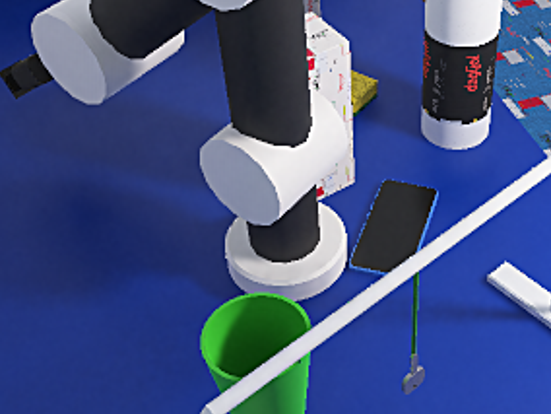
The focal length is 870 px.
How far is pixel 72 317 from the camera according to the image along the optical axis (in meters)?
0.942

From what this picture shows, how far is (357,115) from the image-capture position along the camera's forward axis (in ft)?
3.734

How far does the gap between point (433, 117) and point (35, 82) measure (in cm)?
46.1

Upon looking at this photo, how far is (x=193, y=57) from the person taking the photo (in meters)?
1.261

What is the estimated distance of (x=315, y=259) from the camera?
0.919 m

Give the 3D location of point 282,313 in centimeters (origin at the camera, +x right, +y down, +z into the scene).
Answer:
(0.6, 7.7, 63.6)

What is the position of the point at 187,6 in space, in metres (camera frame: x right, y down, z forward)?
(-0.074, -0.171, 0.756)

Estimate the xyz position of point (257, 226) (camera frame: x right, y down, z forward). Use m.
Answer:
(-0.017, 0.019, 0.896)

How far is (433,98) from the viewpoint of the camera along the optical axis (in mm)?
1038

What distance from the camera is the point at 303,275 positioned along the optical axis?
906 mm

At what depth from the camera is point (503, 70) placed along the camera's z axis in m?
2.177

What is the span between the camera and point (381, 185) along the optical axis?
1029 millimetres

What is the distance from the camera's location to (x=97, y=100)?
0.886 m
